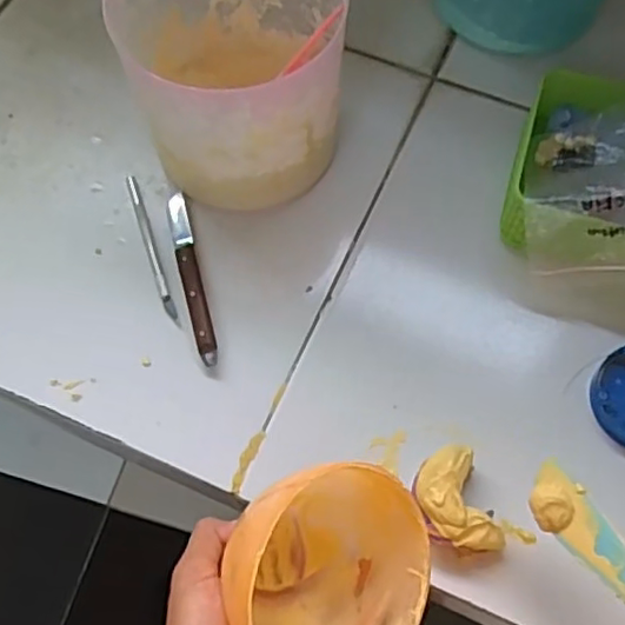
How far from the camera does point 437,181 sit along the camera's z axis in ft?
1.997

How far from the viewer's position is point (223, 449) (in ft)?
1.711

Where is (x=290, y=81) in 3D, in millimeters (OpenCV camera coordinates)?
(-14, -149, 476)

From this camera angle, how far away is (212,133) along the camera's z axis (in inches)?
19.81

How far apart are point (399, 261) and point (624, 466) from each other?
0.729 ft

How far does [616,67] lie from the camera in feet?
2.393

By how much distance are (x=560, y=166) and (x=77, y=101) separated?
0.417 meters

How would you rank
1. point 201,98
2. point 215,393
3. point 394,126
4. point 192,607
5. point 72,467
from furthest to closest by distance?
point 72,467
point 394,126
point 215,393
point 201,98
point 192,607

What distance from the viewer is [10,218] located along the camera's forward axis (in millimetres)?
602

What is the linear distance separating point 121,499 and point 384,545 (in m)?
0.998

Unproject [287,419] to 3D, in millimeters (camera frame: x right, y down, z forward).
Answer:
(-18, 78, 532)

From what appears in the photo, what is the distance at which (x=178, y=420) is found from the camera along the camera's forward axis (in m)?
0.529

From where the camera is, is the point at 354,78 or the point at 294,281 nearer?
the point at 294,281

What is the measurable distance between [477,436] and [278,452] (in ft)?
0.471

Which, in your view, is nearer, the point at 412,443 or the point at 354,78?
the point at 412,443

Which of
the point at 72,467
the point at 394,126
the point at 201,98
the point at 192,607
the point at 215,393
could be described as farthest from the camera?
the point at 72,467

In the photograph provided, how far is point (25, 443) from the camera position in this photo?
140.3 cm

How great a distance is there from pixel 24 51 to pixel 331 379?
42.4 centimetres

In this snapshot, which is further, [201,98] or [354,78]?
[354,78]

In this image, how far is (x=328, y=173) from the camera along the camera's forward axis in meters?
0.619

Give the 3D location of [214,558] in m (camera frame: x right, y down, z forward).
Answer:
(-0.054, 0.136, 0.403)

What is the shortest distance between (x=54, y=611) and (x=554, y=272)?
1.220 meters

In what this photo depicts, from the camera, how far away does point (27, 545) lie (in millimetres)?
1387
